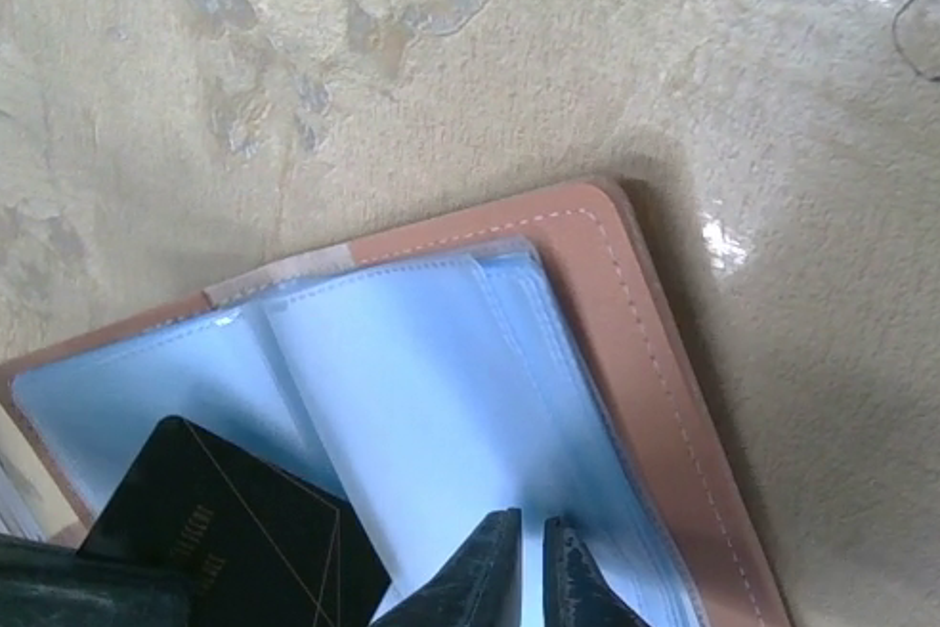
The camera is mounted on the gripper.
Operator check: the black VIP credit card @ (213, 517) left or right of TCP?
left
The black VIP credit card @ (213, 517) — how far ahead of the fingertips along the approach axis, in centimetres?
approx. 0.8 centimetres
